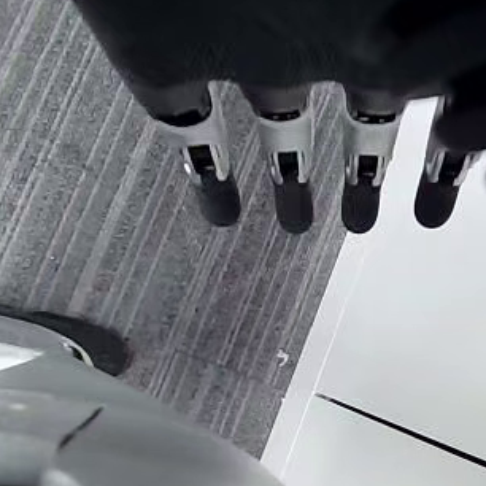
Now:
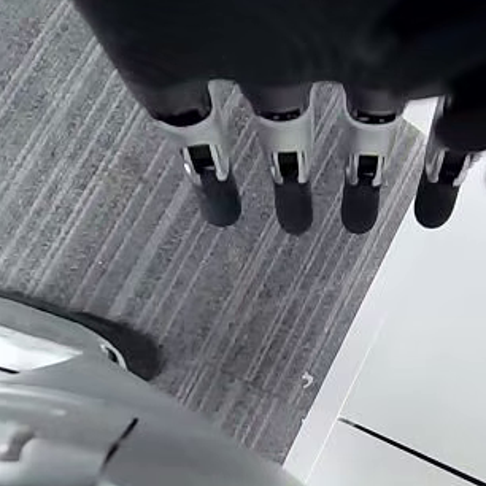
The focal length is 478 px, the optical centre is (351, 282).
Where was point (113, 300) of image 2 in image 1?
[71, 296]
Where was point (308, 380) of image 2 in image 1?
[284, 358]
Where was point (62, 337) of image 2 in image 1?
[22, 339]
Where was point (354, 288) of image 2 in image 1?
[322, 260]
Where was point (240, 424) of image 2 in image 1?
[218, 409]
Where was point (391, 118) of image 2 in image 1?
on the gripper
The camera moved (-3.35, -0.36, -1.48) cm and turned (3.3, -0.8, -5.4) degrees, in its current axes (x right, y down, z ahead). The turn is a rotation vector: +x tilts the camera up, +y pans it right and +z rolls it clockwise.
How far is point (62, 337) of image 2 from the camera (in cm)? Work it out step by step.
In image 1: (22, 339)
Lens distortion: small
Corrected for the turn = (22, 339) rotated by (-3.3, 0.8, 5.4) degrees = (24, 335)
Disparity in x = 24 − 62 = -38 px
Pixels from centre = 24 − 351 = -327 px
Depth = (focal length × move right − pixels from centre × move ahead) ÷ disparity = (478 × (-3.35) − (-327) × (-1.48)) ÷ (-38) = (-1601.3 − 483.96) ÷ (-38) = -2085.26 ÷ (-38) = 54.9 cm
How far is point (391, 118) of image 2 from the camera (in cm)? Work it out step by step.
In image 1: it moves with the camera, so can't triangulate
Estimated depth ≈ 13.9 cm
